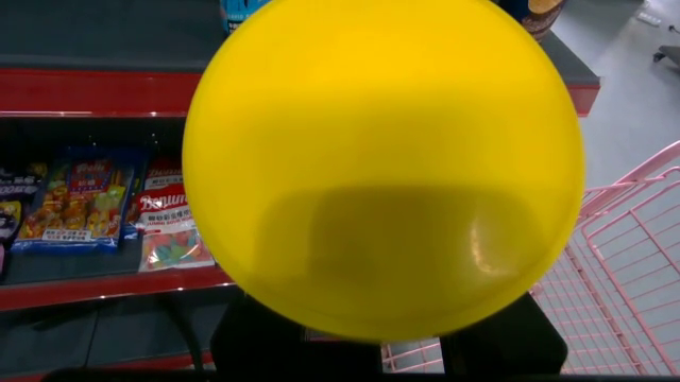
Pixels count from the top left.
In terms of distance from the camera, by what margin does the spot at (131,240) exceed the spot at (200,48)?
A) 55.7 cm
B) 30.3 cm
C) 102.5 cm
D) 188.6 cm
B
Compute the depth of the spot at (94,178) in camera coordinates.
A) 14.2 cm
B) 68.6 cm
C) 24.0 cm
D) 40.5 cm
B
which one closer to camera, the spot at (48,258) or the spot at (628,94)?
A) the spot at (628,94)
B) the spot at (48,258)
B
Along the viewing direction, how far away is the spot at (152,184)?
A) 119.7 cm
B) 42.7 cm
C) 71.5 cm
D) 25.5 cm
C
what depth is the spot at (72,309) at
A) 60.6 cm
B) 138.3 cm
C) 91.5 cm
C
